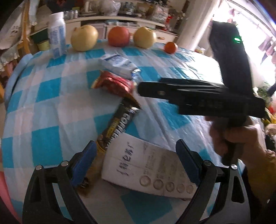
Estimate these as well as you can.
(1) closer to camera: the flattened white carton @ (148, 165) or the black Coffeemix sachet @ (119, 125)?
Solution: the flattened white carton
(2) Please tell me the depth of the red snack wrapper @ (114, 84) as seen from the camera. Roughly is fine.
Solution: 16 centimetres
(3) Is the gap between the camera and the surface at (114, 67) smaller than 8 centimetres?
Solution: nope
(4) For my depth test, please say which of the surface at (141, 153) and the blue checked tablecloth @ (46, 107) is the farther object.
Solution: the blue checked tablecloth @ (46, 107)
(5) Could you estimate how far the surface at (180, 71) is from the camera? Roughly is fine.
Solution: 28 centimetres
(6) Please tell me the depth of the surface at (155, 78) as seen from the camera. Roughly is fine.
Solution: 23 centimetres
